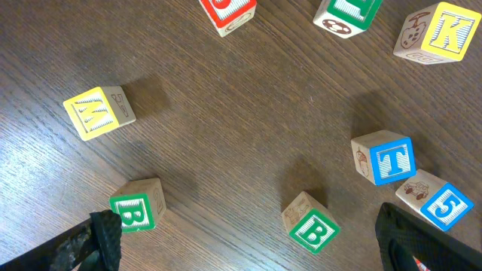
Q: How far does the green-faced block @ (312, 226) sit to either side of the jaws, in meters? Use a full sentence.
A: The side offset from the fingertips to the green-faced block @ (312, 226) works out to 0.055 m right.
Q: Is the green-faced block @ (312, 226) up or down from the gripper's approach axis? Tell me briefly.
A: You'd move down.
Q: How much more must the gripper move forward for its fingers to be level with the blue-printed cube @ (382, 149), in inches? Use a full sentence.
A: Only counting the approach direction, the blue-printed cube @ (382, 149) is forward of the fingertip plane by 3.2 in.
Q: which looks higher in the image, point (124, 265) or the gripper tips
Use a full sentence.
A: In the image, the gripper tips appear higher than point (124, 265).
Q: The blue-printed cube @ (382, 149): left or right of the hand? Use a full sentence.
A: To bring the tool in line with the blue-printed cube @ (382, 149), nudge it right.
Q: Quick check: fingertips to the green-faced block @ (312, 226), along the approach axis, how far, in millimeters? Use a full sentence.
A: The along-axis distance from the fingertips to the green-faced block @ (312, 226) works out to 66 mm.
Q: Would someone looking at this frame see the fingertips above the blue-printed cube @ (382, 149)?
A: No.
